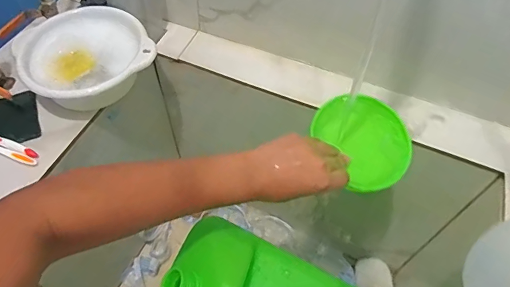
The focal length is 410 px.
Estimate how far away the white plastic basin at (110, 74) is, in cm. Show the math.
Edge pixels: (10, 51), (157, 52)
Real span: about 24.5 cm
Span in pixels = sqrt((157 - 10)^2 + (52 - 51)^2) = 147 px
Distance from the camera = focal length * real span / span in pixels = 410 * 24.5 / 147 = 68.3 cm
